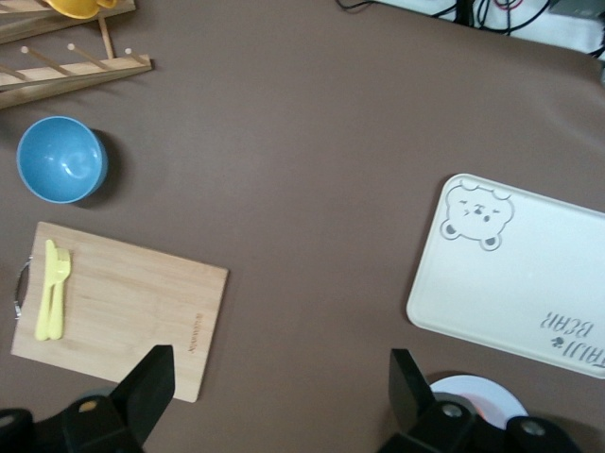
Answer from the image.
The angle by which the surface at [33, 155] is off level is 48 degrees.
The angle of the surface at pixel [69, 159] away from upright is 79 degrees.
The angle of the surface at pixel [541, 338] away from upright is 90 degrees.
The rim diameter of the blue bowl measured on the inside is 4.9 in.
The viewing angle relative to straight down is 3 degrees.
